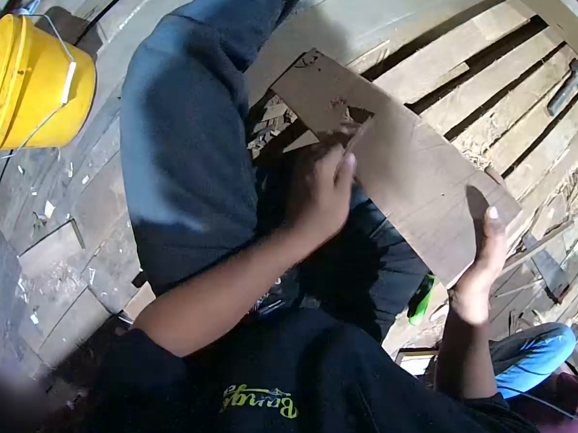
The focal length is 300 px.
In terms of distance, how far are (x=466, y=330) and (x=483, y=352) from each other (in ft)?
0.135

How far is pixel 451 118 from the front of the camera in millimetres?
530

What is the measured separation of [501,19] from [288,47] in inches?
21.37

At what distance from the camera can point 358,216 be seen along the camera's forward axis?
447 mm

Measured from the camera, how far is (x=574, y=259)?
30.48 inches

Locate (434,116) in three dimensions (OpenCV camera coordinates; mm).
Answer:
(288, -205, 524)

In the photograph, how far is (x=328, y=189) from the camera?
0.336 metres

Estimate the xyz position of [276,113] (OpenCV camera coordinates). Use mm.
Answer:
(-33, -228, 633)

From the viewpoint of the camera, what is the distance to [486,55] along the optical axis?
561mm

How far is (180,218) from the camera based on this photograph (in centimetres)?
31.0

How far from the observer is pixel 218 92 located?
299 mm

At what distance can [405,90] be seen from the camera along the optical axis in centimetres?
51.9

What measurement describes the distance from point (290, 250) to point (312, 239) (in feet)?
0.093

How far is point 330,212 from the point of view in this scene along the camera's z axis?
1.101 ft

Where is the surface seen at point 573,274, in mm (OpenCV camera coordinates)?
(1168, 255, 792)
